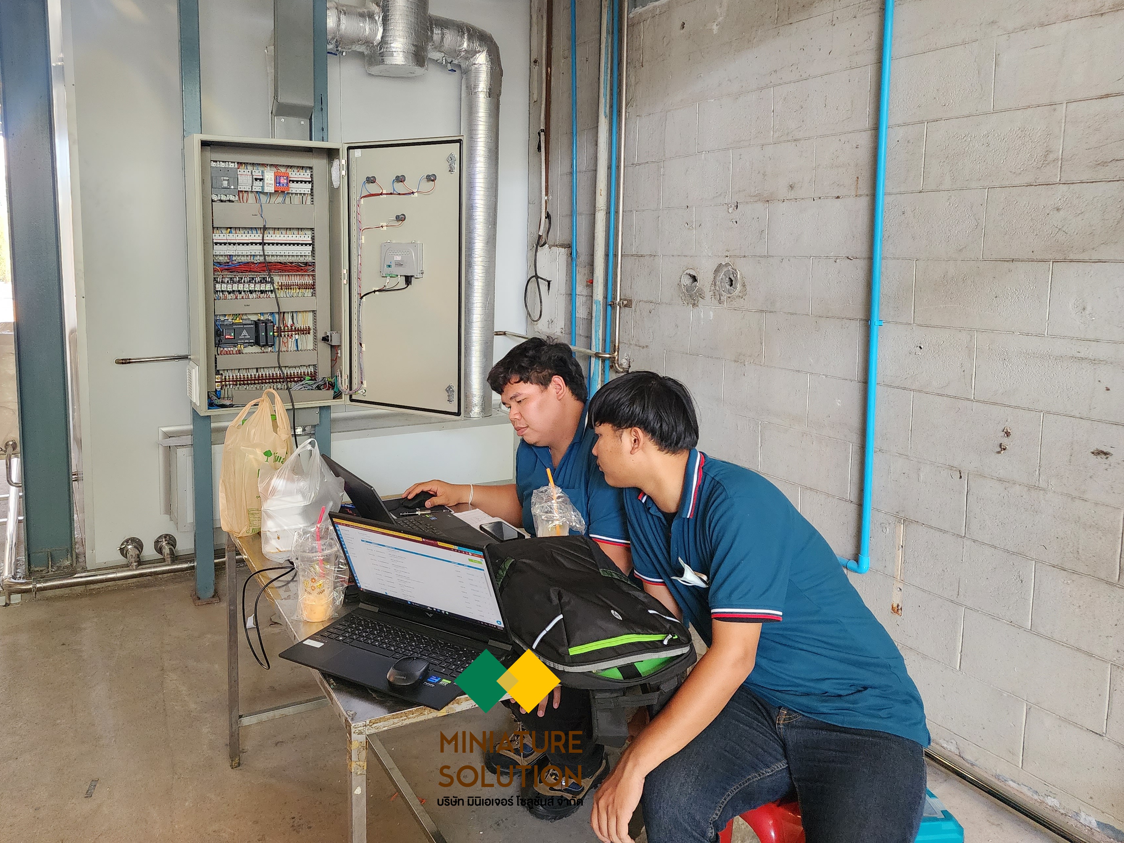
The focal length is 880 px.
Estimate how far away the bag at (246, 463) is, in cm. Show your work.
Edge pixels: (278, 394), (222, 528)
True size ~ 40.7 cm
Size in the image = sqrt((278 - 222)**2 + (528 - 394)**2) = 145 px
Depth = focal length * true size / size in the image = 880 * 40.7 / 145 = 247.0 cm
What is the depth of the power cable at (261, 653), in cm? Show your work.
Edge pixels: (292, 562), (264, 668)
True size ~ 26.0 cm
Size in the image = sqrt((292 - 264)**2 + (668 - 562)**2) = 110 px
Depth = focal length * true size / size in the image = 880 * 26.0 / 110 = 208.0 cm
